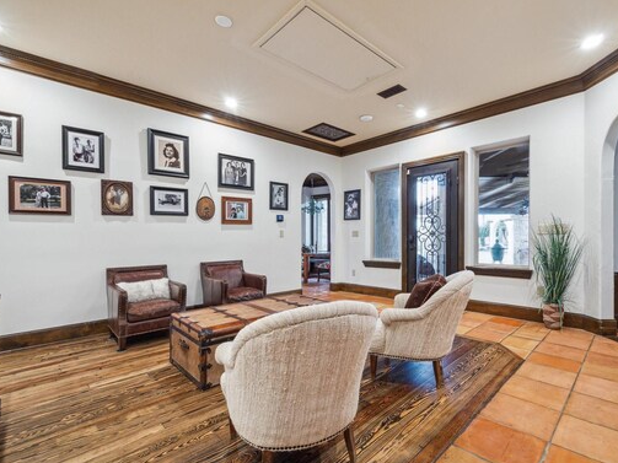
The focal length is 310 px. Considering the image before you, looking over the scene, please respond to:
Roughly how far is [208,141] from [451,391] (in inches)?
171

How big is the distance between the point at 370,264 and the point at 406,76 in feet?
11.0

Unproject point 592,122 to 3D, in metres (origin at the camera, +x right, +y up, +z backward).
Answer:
(3.23, 1.24, -3.31)

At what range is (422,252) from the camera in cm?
516

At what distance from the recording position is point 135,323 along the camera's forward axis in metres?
3.34

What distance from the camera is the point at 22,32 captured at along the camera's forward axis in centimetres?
311

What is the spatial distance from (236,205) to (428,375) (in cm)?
364

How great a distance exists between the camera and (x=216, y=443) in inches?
69.1

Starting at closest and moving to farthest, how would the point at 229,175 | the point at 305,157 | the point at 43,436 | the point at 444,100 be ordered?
the point at 43,436 < the point at 444,100 < the point at 229,175 < the point at 305,157

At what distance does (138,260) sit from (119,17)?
2554mm

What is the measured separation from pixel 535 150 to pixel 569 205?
831 millimetres

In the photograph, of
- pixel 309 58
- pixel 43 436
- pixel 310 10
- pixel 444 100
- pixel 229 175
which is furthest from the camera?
pixel 229 175

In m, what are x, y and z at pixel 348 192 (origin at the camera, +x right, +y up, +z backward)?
(0.83, 0.79, -6.36)

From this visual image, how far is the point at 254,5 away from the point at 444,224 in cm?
381

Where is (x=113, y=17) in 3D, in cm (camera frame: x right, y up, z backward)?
(-162, 179, -284)

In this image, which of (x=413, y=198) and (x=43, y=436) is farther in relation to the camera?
(x=413, y=198)

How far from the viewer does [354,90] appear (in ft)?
12.9

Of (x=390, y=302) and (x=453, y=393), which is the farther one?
(x=390, y=302)

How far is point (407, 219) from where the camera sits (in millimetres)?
5302

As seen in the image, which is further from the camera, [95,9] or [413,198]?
[413,198]

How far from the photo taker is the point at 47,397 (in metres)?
2.40

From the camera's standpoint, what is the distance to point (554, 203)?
143 inches

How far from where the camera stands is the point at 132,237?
405 cm
